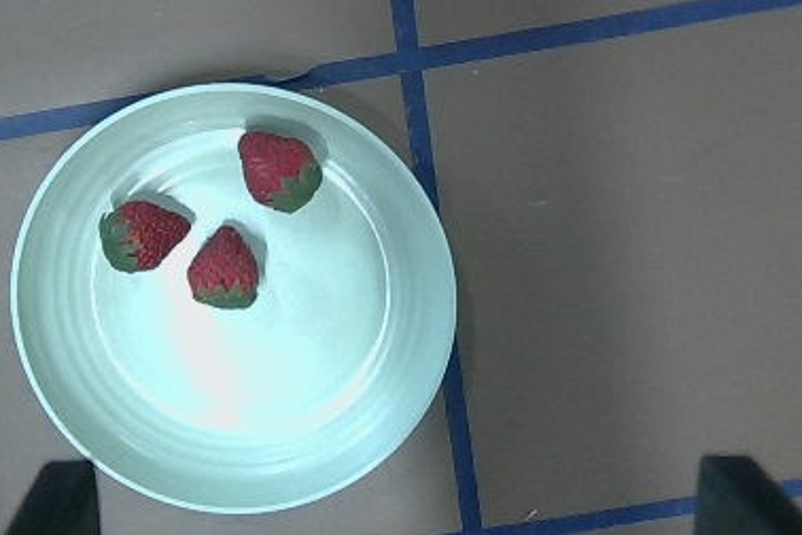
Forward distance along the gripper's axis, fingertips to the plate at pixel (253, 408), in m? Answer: It's 0.293 m.
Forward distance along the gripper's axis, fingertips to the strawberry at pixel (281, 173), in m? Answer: It's 0.254 m.
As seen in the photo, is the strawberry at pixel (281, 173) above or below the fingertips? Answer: The strawberry at pixel (281, 173) appears above the fingertips in the photo.
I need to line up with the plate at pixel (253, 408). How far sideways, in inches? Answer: Just about 2.0 in to the left.
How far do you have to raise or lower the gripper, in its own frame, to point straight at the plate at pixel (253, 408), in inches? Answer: It's 4.2 in down in the gripper's frame.
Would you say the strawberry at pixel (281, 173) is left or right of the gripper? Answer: Pretty sure it's left.
